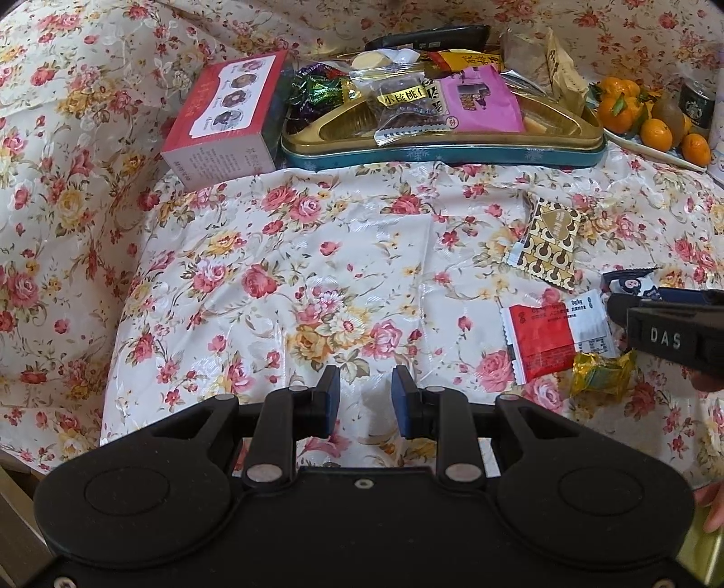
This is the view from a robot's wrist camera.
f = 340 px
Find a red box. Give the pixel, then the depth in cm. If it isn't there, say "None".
column 226, row 117, 24 centimeters
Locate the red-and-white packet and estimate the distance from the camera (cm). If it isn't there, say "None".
column 548, row 343, 18 centimeters
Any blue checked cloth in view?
No.
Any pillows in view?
No.
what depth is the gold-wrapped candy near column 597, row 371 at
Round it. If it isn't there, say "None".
15 centimeters.
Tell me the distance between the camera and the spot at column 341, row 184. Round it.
26 centimeters.
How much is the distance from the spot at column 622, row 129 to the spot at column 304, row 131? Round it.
32 centimeters.
